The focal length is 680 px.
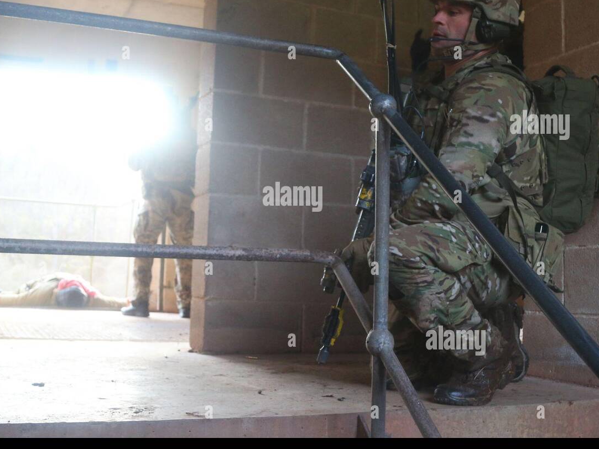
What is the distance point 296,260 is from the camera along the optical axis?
1.46 m

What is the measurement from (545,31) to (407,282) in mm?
1486

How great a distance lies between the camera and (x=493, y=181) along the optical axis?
2105mm

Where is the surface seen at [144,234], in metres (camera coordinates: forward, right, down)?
(5.90, -1.35, 0.08)

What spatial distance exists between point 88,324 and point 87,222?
6.40 m

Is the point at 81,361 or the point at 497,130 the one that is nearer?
the point at 497,130

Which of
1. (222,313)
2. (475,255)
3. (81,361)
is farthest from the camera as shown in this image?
(222,313)

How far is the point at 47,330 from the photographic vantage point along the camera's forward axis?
407cm

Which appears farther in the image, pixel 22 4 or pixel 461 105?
pixel 461 105

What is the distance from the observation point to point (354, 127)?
3531 mm

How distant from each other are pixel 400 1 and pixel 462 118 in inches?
73.3

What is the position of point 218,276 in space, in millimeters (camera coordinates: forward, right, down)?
(3218, -381, 244)

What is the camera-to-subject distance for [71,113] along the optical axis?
11.5 meters

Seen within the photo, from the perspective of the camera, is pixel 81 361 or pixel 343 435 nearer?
pixel 343 435

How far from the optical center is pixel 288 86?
3.40 m

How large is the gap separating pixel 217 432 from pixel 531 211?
46.3 inches

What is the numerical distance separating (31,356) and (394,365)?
193cm

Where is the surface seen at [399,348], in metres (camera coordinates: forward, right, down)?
(2.39, 0.35, 0.43)

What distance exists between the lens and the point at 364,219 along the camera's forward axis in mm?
2113

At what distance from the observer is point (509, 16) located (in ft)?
7.50

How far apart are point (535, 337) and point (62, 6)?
553cm
